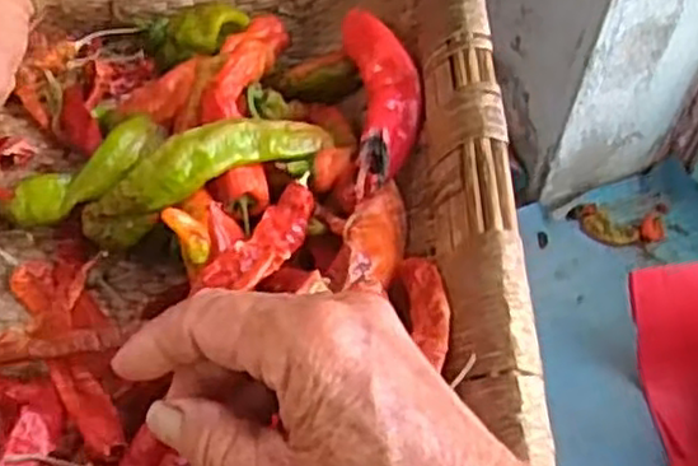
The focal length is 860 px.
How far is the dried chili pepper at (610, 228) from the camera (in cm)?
106.9
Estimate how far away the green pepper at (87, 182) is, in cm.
45.3
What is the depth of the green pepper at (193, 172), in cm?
43.2
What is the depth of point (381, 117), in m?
0.446
